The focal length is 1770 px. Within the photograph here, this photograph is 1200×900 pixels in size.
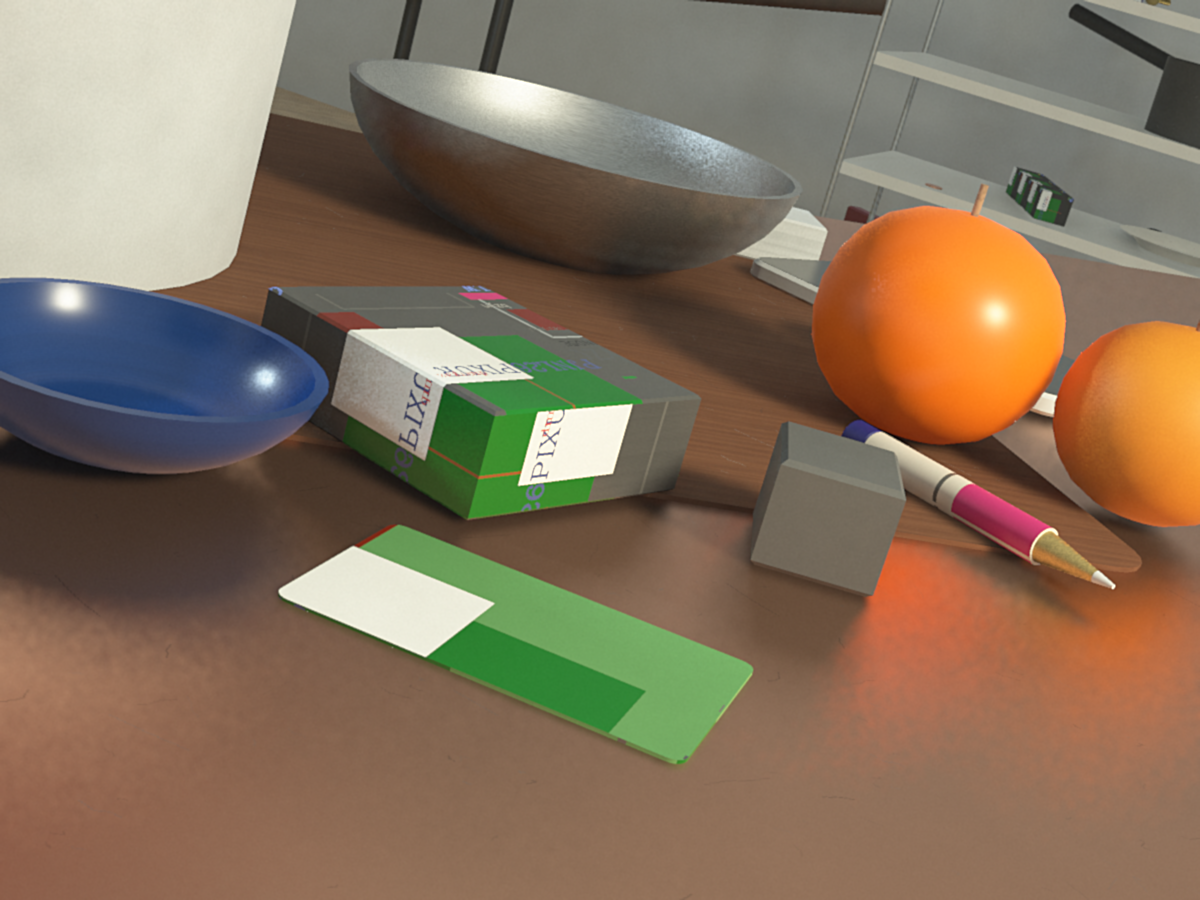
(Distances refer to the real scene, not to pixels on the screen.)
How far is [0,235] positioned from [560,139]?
0.350 meters

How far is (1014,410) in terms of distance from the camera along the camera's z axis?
1.791 ft

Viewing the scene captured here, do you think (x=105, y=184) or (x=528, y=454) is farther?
(x=105, y=184)

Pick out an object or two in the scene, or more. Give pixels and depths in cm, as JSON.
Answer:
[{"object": "bowl", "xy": [561, 191], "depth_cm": 61.2}, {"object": "marker", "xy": [979, 508], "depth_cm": 49.1}]

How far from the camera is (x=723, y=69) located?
4038 mm

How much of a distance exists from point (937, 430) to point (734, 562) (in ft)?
0.472

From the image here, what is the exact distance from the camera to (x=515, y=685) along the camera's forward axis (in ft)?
1.090

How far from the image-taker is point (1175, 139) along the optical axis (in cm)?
222.0

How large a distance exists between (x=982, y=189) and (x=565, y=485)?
0.660 ft

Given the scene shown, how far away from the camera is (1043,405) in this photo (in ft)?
2.130

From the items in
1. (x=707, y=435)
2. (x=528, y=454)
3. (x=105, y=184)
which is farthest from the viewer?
(x=707, y=435)

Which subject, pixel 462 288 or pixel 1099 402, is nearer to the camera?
pixel 462 288

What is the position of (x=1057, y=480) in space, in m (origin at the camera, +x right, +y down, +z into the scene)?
(0.149, 0.010, 0.576)

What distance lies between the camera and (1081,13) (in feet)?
7.802

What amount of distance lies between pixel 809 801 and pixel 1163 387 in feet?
0.810

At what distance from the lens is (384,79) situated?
2.352 feet

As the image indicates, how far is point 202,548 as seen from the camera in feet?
1.161

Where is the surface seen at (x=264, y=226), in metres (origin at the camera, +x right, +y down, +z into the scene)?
(-0.115, -0.076, 0.605)
